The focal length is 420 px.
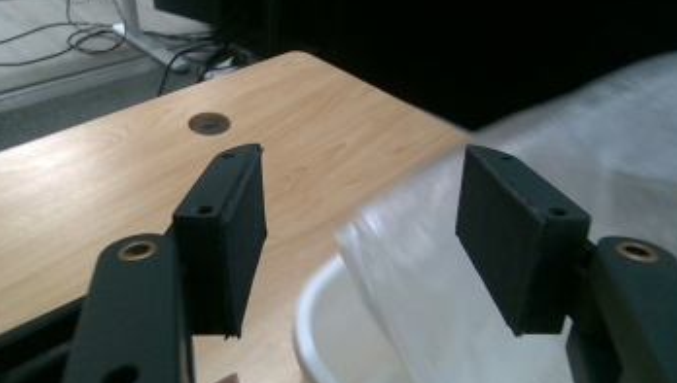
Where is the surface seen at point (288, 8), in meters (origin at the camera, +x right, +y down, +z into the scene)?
(-0.184, -0.680, 1.563)

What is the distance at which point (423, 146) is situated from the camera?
537mm

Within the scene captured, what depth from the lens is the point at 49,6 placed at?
2039mm

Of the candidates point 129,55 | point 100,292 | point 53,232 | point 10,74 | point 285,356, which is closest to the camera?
point 100,292

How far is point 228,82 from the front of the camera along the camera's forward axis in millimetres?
582

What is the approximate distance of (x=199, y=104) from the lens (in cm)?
53.0

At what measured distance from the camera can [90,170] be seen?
0.415 m

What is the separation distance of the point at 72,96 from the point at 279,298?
5.392 feet

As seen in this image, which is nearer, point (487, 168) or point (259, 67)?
point (487, 168)

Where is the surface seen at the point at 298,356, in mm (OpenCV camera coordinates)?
(-14, 57, 146)

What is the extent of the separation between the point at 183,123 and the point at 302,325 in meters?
0.404

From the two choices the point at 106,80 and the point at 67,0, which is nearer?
the point at 106,80

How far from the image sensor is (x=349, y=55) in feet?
4.649

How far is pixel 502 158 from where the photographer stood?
0.104 meters

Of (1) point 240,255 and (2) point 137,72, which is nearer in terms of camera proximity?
(1) point 240,255

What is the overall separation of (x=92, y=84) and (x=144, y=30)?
482 mm

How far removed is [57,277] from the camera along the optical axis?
1.062 feet

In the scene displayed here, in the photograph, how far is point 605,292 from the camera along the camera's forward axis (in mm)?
65

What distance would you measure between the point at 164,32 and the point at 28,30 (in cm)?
56.5

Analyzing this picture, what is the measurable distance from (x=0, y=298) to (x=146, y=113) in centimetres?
26.0

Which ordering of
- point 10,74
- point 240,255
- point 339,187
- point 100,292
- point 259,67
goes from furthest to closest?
point 10,74
point 259,67
point 339,187
point 240,255
point 100,292

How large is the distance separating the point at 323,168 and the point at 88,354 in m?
0.426

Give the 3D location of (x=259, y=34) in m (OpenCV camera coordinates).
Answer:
(-0.323, -0.647, 1.727)
